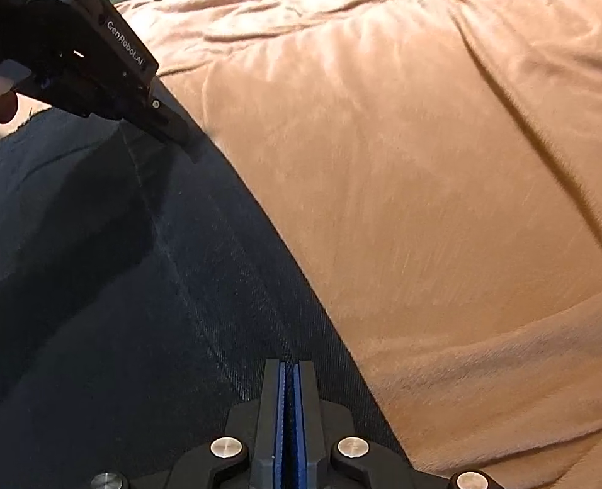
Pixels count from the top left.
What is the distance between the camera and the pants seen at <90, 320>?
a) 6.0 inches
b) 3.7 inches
a
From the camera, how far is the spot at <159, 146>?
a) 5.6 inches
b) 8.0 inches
b
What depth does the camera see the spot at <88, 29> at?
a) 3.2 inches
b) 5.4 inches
b
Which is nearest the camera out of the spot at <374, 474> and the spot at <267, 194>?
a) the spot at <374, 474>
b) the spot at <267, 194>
a
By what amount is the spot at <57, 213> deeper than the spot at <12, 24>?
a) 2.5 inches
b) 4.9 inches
a
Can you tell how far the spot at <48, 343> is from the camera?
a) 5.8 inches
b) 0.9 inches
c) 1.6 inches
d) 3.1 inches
a
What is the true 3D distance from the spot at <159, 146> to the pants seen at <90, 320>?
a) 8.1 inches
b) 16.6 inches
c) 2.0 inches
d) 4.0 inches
d
